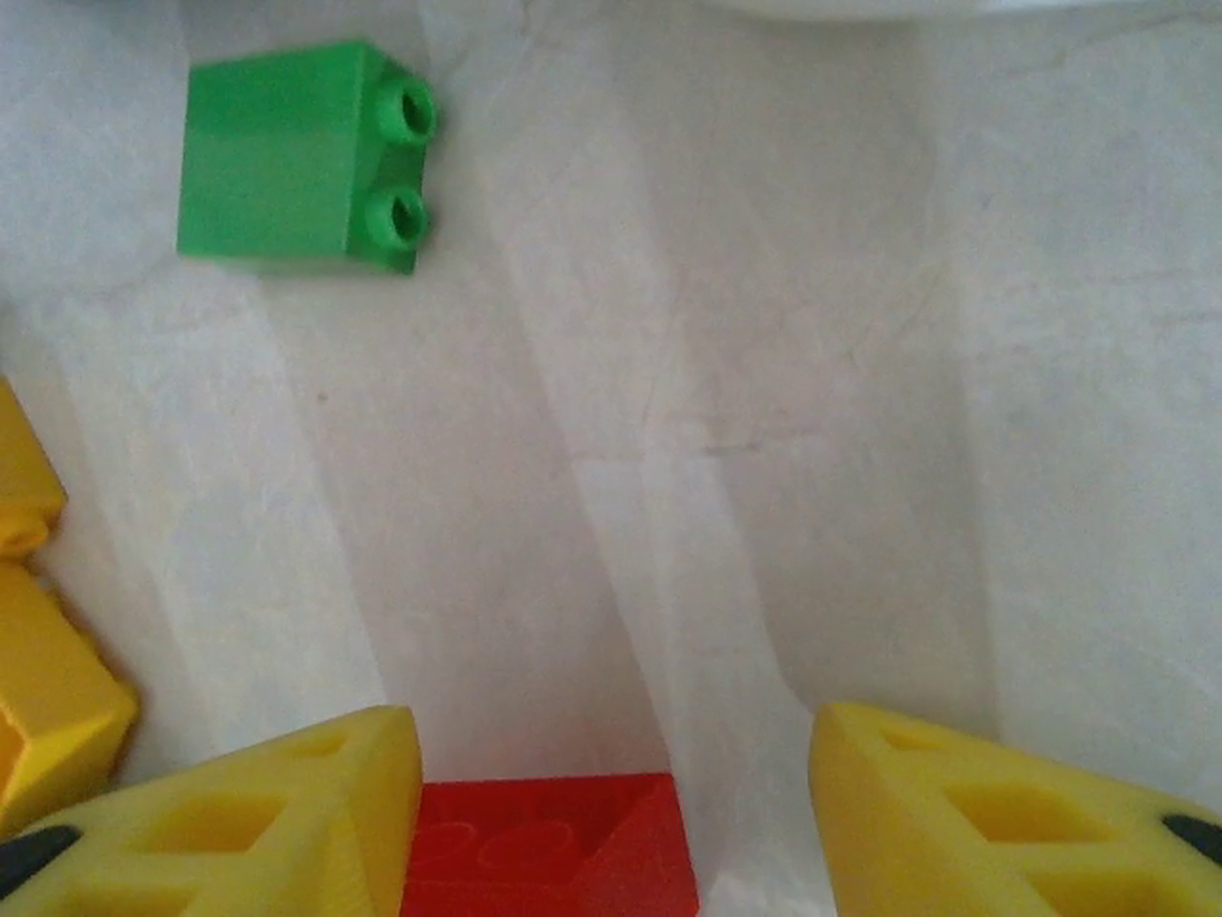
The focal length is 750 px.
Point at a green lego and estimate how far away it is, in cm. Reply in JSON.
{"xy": [302, 148], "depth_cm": 11.2}
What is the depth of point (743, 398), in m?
0.100
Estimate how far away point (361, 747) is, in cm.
7.7
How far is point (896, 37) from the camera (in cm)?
9.1
